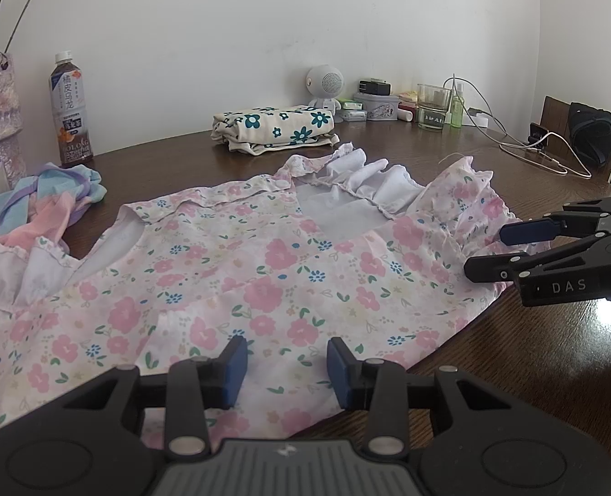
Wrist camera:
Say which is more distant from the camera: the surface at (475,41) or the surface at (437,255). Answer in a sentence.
Of the two, the surface at (475,41) and the surface at (437,255), the farther is the surface at (475,41).
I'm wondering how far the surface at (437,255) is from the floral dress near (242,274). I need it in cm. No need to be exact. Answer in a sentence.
The segment joining the floral dress near (242,274) and the surface at (437,255) has a length of 14 centimetres.
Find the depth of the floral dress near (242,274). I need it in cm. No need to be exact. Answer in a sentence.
The picture puts the floral dress near (242,274) at a depth of 22 centimetres.
